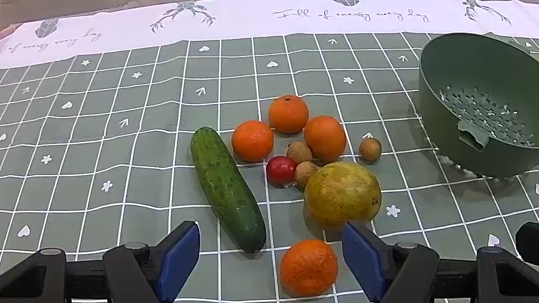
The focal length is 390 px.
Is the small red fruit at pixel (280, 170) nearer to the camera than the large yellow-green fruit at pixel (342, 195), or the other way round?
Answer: the large yellow-green fruit
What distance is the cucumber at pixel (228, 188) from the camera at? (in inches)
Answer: around 13.3 in
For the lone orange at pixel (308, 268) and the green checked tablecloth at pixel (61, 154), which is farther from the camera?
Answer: the green checked tablecloth
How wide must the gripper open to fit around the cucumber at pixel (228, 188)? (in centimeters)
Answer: around 3.9 cm
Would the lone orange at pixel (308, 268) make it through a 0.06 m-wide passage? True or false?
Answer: true
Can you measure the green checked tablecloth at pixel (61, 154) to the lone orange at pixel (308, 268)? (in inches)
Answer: around 12.5 in
